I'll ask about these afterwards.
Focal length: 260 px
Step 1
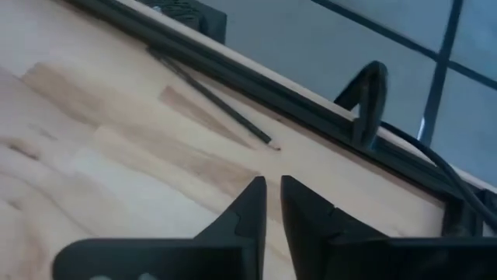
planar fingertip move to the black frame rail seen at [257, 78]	left 0.0 in / up 0.9 in
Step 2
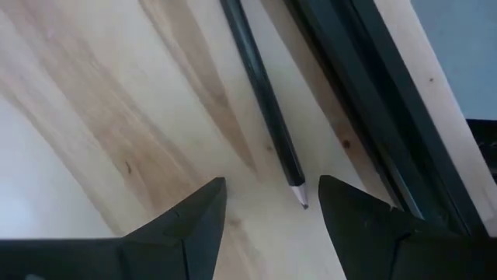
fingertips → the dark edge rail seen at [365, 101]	2.0 in
